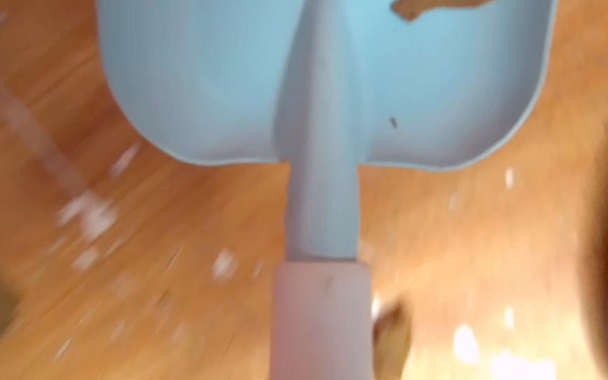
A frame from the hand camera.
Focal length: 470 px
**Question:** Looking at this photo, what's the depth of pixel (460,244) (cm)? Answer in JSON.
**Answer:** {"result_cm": 13.9}

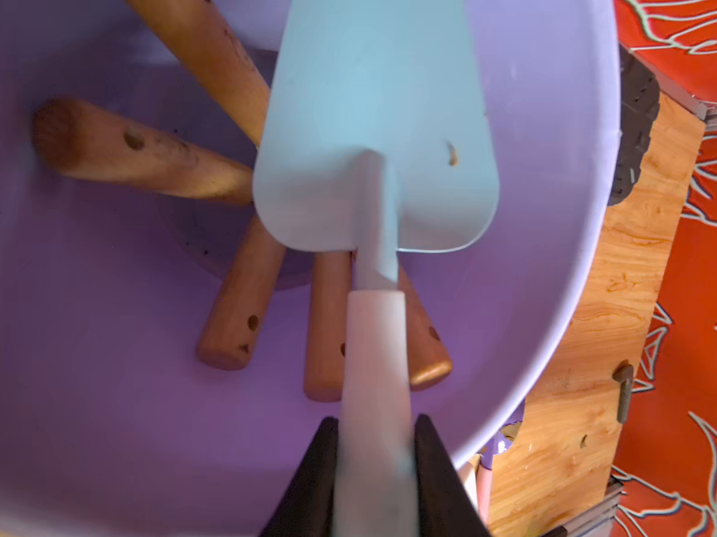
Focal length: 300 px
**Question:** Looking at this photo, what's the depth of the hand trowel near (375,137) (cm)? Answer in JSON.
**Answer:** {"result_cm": 10.5}

